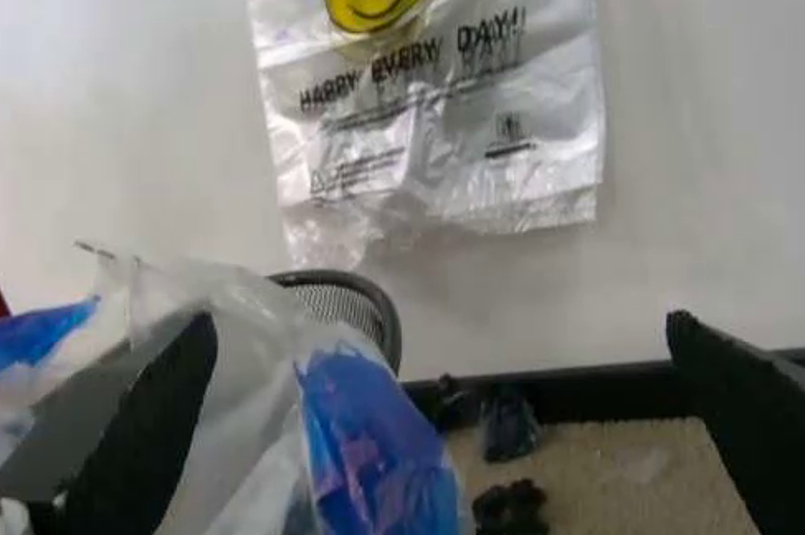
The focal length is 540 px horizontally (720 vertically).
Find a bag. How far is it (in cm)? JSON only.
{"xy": [430, 80], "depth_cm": 45.8}
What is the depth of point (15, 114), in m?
0.725
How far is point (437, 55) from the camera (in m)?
0.448
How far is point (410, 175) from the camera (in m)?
0.483
